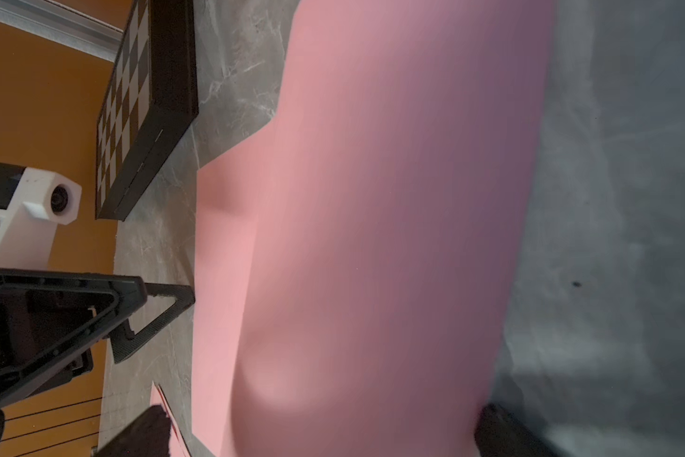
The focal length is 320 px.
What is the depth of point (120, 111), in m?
0.374
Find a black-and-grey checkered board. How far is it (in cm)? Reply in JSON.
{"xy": [124, 108], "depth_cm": 35.1}
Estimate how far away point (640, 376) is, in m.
0.075
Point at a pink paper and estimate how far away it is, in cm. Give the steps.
Position in the image: (228, 180)
Endpoints: (192, 415), (236, 145)
Span in pixels = √((236 - 192)² + (415 - 145)²) = 274 px
Physical span ≈ 21.2 cm
Depth = focal length · physical span / span in pixels = 320 · 21.2 / 274 = 24.8 cm
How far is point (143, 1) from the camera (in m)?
0.309
